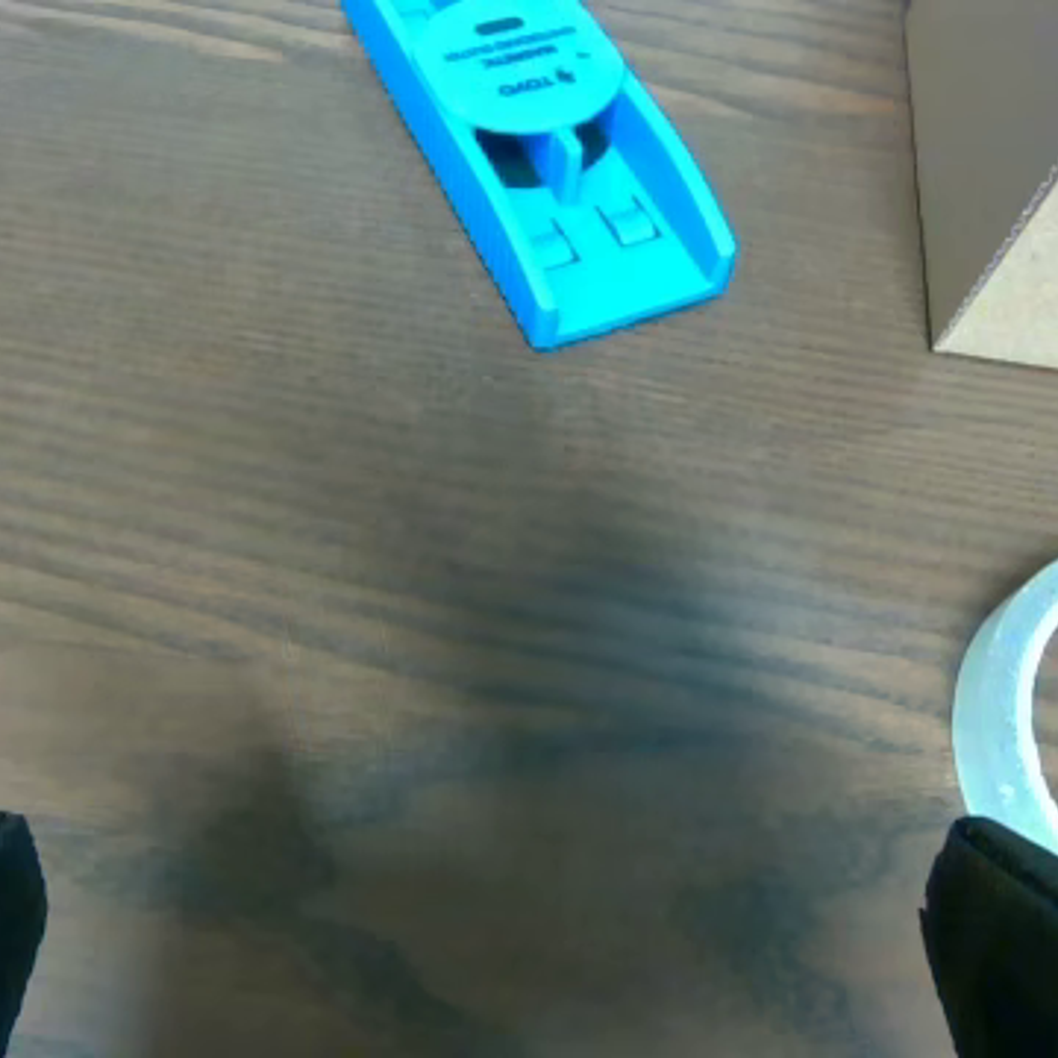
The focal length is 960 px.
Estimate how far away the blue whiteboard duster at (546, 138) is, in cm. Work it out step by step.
True span ≈ 5.4 cm
Edge pixels: (449, 193), (641, 86)
Span in the image = √((641 - 449)² + (193 - 86)²) = 220 px
Depth = focal length · true span / span in the image = 960 · 5.4 / 220 = 23.6 cm
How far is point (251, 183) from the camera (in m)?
0.248
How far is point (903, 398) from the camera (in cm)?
22.3
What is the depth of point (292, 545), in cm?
19.8
